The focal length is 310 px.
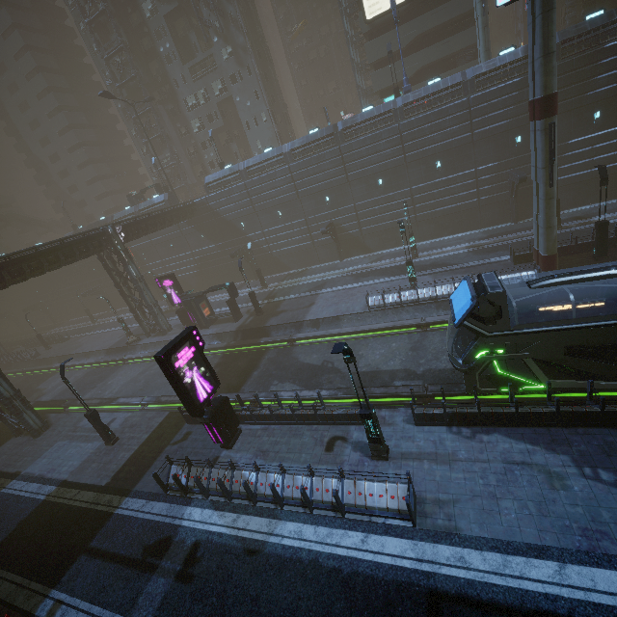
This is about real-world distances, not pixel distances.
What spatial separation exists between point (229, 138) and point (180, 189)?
1308 cm

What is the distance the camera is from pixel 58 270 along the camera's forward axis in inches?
2138

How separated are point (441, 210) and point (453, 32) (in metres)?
21.3

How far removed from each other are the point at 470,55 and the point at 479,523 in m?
45.8

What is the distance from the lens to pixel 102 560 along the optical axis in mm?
11938

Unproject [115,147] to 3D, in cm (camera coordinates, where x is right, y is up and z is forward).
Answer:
(-3985, 3329, 6359)

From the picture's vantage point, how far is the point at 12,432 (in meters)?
23.0

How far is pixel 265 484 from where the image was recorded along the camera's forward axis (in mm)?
12031

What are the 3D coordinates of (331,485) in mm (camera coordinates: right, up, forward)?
(809, -6317, 11016)

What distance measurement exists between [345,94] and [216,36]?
94.3 ft

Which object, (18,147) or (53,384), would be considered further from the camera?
(18,147)

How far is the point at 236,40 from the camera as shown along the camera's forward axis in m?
42.2

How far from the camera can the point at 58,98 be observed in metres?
54.8

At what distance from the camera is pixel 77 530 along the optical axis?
1362cm

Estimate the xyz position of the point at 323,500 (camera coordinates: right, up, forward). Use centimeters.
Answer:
(53, -681, 1092)

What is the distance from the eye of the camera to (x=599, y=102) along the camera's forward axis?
982 inches

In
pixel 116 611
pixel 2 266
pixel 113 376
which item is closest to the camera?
pixel 116 611

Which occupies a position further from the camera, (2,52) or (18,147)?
(18,147)

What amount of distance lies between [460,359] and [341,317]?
12.0 m

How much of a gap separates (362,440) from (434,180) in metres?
27.5

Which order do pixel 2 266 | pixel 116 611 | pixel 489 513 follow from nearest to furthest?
pixel 489 513
pixel 116 611
pixel 2 266

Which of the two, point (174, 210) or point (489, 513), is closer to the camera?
point (489, 513)

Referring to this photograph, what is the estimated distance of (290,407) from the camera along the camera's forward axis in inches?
576
